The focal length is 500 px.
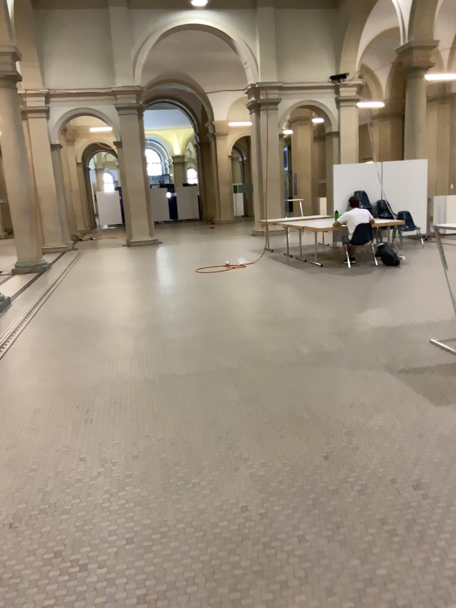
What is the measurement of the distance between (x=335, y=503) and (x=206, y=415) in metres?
1.24

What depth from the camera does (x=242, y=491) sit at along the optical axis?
256 cm

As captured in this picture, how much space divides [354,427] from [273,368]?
121 centimetres

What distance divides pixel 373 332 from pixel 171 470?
2873 mm

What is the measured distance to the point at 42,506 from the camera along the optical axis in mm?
2553

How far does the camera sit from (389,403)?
3.43 meters

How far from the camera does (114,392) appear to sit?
13.0 ft

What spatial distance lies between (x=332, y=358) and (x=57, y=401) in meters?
2.32

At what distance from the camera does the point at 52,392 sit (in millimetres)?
4066

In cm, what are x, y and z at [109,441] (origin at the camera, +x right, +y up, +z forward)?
(-75, -91, 316)

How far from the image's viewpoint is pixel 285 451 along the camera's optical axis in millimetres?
2920

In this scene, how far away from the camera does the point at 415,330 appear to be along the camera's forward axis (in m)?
4.93

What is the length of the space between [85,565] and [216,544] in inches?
22.1

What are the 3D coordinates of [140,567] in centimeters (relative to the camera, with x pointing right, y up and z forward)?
(-36, -113, 209)

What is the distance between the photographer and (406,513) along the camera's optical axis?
2301 mm

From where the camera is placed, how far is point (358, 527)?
2.23 m

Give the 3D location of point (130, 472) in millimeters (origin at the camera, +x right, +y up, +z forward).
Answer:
(-539, -982, 2797)

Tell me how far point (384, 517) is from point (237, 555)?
27.6 inches
